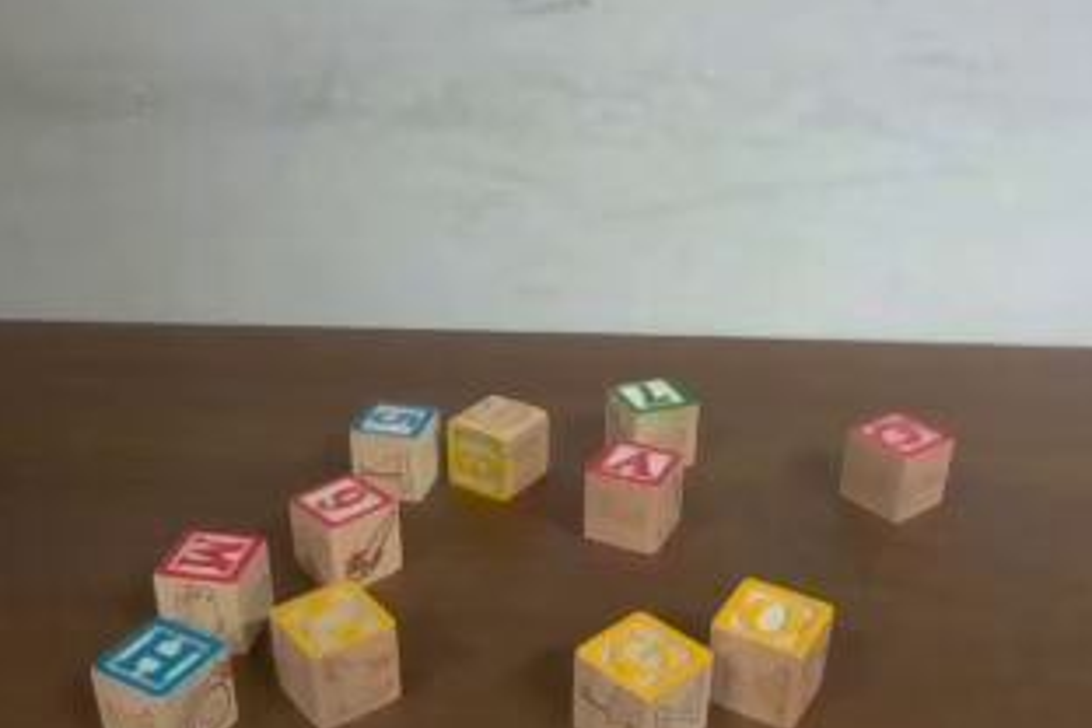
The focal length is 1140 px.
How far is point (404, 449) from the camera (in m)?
0.469
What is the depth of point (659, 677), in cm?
33.4
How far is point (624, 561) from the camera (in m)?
0.439
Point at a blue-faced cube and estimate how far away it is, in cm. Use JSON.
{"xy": [166, 698], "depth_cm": 33.3}
